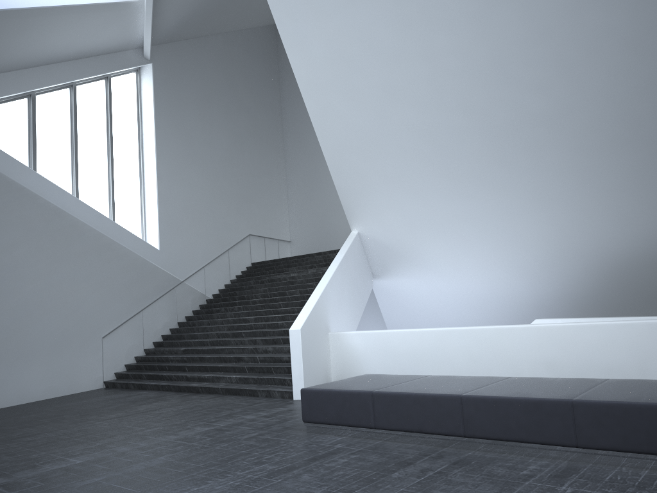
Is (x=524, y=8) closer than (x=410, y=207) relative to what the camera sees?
Yes

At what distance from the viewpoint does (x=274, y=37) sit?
25789 millimetres

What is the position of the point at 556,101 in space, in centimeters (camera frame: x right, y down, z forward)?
(381, -242, 950)

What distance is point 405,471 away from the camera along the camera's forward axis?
5377mm

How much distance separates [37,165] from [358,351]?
9251mm

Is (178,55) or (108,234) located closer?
(108,234)

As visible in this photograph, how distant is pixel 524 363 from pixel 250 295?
9.87 metres

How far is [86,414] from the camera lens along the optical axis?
406 inches

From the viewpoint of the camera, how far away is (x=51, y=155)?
1459cm

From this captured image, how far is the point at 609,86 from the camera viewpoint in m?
8.81

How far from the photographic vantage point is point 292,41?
456 inches

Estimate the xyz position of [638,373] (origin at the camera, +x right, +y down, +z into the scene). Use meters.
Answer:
(4.54, 1.87, 8.34)

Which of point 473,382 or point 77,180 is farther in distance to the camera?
point 77,180

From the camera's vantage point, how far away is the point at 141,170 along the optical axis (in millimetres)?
17493

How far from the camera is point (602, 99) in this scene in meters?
9.03

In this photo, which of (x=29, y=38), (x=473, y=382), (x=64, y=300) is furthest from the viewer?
(x=64, y=300)

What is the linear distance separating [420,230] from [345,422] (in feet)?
26.8

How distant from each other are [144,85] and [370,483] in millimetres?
15802

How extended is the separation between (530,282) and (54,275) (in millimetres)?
11405

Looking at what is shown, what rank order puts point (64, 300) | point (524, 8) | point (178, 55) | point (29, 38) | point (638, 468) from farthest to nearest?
1. point (178, 55)
2. point (64, 300)
3. point (29, 38)
4. point (524, 8)
5. point (638, 468)

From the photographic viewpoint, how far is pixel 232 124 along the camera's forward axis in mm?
21635

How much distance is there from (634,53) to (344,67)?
523cm

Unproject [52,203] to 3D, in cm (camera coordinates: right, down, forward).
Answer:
(-666, -104, 1371)
